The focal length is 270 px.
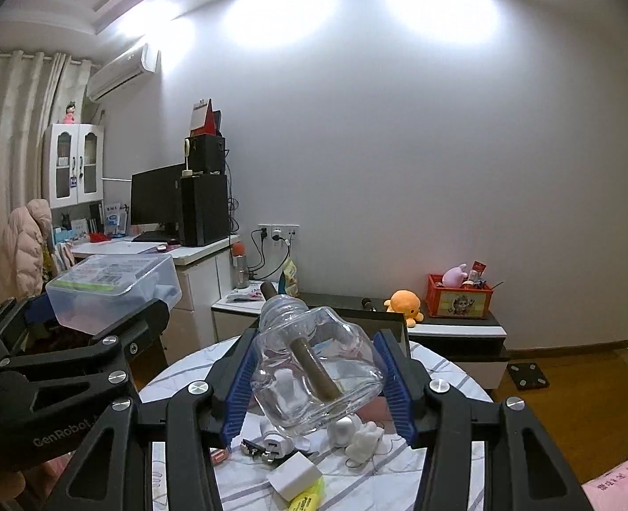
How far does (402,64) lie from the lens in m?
1.181

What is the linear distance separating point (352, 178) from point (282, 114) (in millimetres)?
548

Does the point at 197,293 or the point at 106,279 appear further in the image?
the point at 197,293

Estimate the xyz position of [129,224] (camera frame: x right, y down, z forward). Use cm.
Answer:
(-144.6, -25.6, 178.7)

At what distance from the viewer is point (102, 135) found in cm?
171.5

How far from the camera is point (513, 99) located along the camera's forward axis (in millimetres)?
1063

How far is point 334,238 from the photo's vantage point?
1.498 metres

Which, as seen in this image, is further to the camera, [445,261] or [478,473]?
[445,261]

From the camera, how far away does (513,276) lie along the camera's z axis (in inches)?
51.22

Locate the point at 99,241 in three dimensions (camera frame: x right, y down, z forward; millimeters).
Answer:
(-1676, -132, 1653)

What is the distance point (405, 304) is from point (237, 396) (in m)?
1.210

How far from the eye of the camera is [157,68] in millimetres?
1495

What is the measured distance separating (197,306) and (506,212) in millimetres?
1705

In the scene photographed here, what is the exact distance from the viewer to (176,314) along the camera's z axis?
1204 mm

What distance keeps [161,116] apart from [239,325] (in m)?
1.573

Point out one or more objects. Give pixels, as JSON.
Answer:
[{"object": "clear glass bottle", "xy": [322, 362]}]

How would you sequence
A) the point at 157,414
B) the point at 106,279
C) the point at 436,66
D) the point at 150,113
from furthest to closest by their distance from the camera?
the point at 150,113
the point at 436,66
the point at 106,279
the point at 157,414

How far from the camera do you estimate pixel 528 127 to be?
1.083 meters
